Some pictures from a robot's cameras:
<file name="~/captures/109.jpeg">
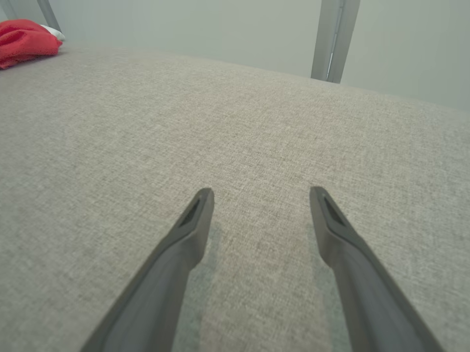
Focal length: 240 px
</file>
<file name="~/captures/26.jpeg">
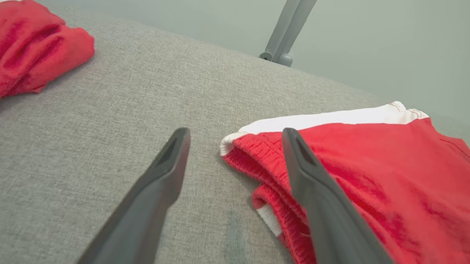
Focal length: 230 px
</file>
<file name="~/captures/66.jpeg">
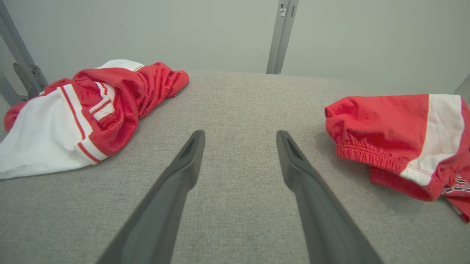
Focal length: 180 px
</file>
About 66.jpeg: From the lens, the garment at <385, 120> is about 19.7 centimetres away.
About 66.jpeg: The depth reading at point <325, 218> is 6.3 centimetres.
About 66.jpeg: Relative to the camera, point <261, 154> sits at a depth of 22.5 centimetres.
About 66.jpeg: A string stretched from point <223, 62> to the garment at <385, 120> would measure 60.4 centimetres.
